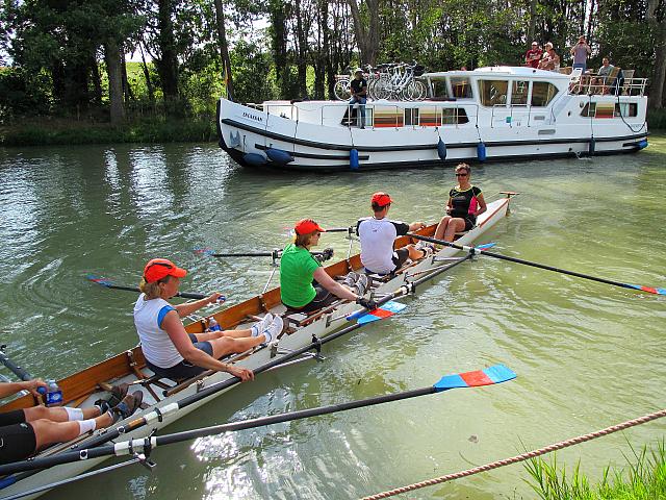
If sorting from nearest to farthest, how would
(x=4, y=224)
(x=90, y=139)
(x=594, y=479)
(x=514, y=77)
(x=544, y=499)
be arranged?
1. (x=544, y=499)
2. (x=594, y=479)
3. (x=4, y=224)
4. (x=514, y=77)
5. (x=90, y=139)

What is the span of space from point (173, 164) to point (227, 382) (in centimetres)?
1660

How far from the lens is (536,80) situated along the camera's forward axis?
18703mm

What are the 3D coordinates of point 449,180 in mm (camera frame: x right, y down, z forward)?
(3613, -2155, 16391)

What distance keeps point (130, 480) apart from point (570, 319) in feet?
18.9

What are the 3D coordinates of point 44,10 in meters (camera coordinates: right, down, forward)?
(-12.84, -10.62, 23.41)

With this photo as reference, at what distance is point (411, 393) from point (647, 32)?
1377 inches

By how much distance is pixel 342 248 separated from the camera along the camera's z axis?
33.5ft

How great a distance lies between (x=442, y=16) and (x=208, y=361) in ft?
108

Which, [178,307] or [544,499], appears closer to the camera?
[544,499]

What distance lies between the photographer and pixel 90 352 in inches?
249

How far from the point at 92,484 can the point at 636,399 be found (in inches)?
205

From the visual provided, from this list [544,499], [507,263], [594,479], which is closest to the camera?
[544,499]

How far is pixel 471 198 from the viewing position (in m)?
9.41

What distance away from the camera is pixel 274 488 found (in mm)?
4309

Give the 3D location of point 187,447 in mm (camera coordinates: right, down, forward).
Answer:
(-1307, 1775, 4738)

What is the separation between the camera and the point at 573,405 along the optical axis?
17.4ft

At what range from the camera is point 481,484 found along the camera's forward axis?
14.0 ft

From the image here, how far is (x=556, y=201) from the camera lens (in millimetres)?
13898

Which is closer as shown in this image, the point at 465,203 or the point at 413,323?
the point at 413,323

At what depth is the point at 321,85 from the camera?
36188 millimetres

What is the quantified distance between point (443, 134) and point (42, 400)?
16.1m

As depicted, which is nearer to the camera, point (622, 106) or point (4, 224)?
point (4, 224)
